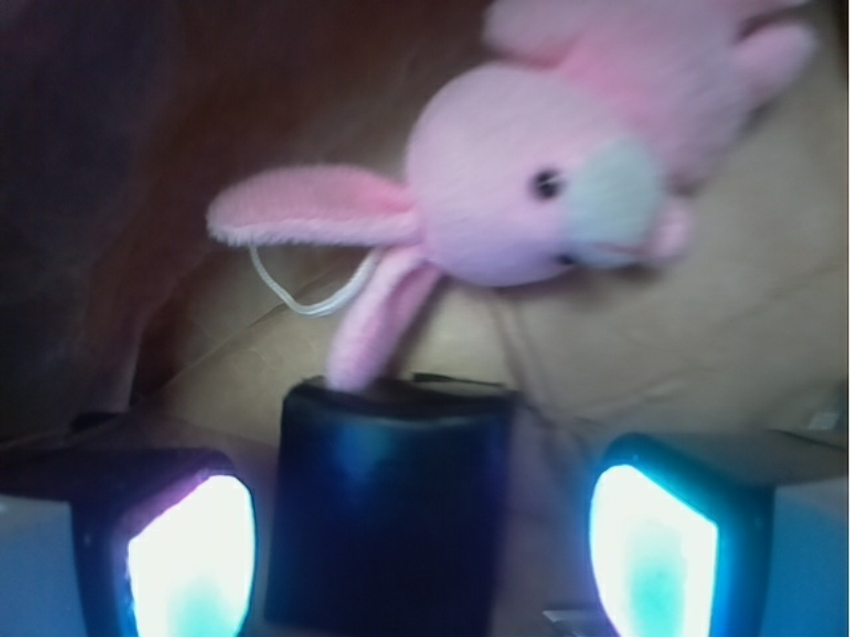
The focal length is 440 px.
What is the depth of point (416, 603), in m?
0.07
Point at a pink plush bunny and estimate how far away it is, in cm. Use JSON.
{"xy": [557, 174], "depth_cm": 6.0}
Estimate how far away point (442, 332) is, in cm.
9.5
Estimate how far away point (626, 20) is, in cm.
6.3
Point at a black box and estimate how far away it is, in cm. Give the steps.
Location: (387, 511)
Endpoints: (275, 496), (500, 515)
Size in the image = √((500 - 275)² + (515 - 496)²) = 226 px
Actual size ≈ 3.9 cm
Depth = focal length · actual size / size in the image = 440 · 3.9 / 226 = 7.6 cm
